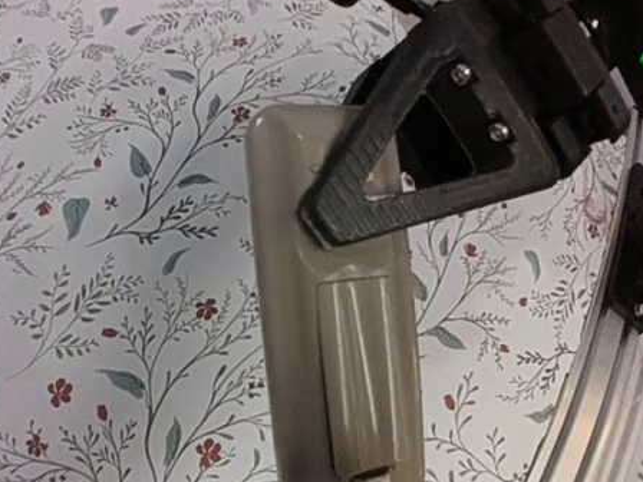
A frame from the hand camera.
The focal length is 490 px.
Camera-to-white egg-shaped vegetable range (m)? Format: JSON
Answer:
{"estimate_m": null}
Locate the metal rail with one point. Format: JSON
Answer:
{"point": [604, 405]}
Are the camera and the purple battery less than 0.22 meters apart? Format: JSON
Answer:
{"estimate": null}
